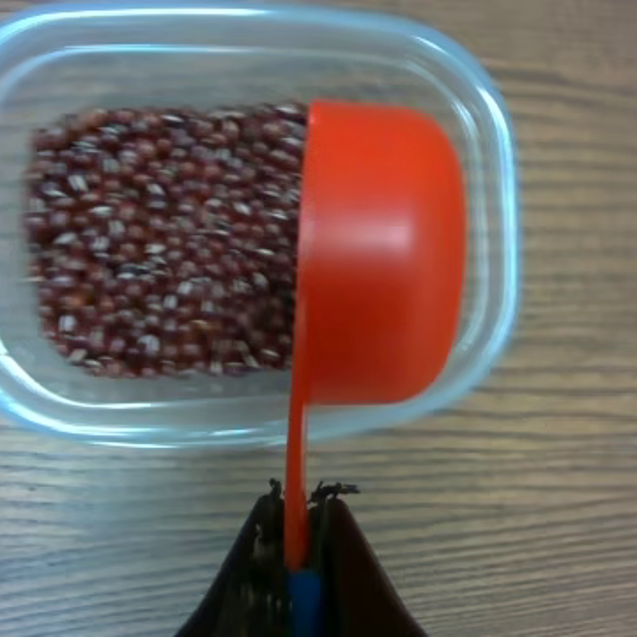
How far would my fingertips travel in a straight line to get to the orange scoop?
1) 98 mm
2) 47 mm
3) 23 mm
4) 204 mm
2)
